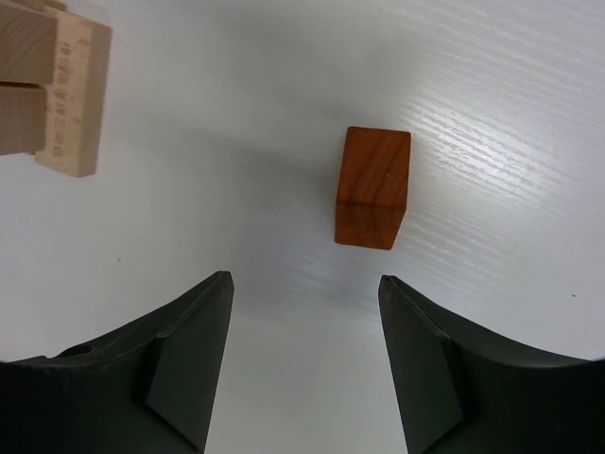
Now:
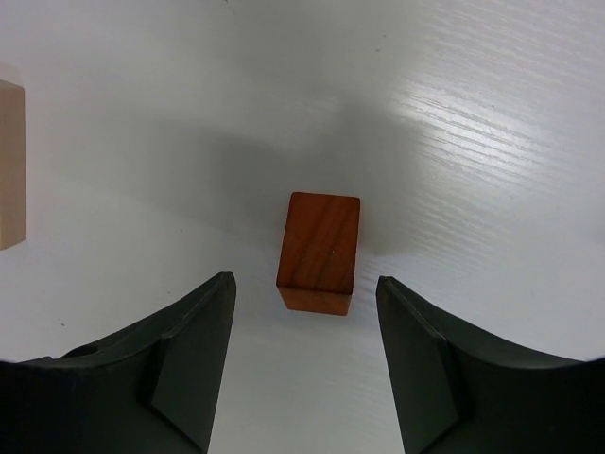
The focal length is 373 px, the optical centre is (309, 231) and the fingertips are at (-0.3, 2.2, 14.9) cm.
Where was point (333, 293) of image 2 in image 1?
[388, 210]
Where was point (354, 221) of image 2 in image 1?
[406, 151]
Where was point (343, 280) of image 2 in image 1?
[398, 198]
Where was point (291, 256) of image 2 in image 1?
[349, 178]
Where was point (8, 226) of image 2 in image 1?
[83, 155]
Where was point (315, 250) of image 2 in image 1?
[371, 173]
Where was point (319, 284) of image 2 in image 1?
[376, 201]
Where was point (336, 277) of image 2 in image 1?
[391, 195]
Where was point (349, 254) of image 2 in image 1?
[402, 177]
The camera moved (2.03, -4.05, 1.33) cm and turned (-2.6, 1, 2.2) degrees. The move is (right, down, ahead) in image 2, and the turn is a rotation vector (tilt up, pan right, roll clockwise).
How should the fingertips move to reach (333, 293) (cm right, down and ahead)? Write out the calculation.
Same point in image 1: (388, 210)
Lens distortion: small
With the camera's turn undone = (388, 210) rotated by (2.6, -1, -2.2) degrees = (380, 190)
Shift in y = 190 - 293 = -103 px
Pixels from centre = 190 - 231 = -41 px
Depth = (focal length * move down - pixels from centre * move ahead) / shift = (373 * (-4.05) - (-41) * 1.33) / (-103) = (-1510.65 - (-54.53)) / (-103) = -1456.12 / (-103) = 14.1 cm
Right of the camera = (x - centre x) * depth / focal length = (333 - 309) * 14.1 / 373 = 0.9 cm
Down from the camera = (y - centre y) * depth / focal length = (293 - 231) * 14.1 / 373 = 2.3 cm
From the fingertips = (right, down, depth) - fingertips = (0.9, 2.3, 14.1) - (-0.3, 2.2, 14.9) = (1.2, 0.1, -0.8) cm
Would closing now pinch that exact spot? yes
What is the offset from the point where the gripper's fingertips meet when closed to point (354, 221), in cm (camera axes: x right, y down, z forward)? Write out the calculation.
Same point in image 1: (406, 151)
Lens distortion: small
With the camera's turn undone = (406, 151) rotated by (2.6, -1, -2.2) degrees = (397, 130)
Shift in y = 130 - 221 = -91 px
Pixels from centre = 130 - 231 = -101 px
Depth = (focal length * move down - pixels from centre * move ahead) / shift = (373 * (-4.05) - (-101) * 1.33) / (-91) = (-1510.65 - (-134.33)) / (-91) = -1376.32 / (-91) = 15.1 cm
Right of the camera = (x - centre x) * depth / focal length = (354 - 309) * 15.1 / 373 = 1.8 cm
Down from the camera = (y - centre y) * depth / focal length = (221 - 231) * 15.1 / 373 = -0.4 cm
From the fingertips = (right, down, depth) - fingertips = (1.8, -0.4, 15.1) - (-0.3, 2.2, 14.9) = (2.1, -2.6, 0.2) cm
Would closing now pinch that exact spot? no
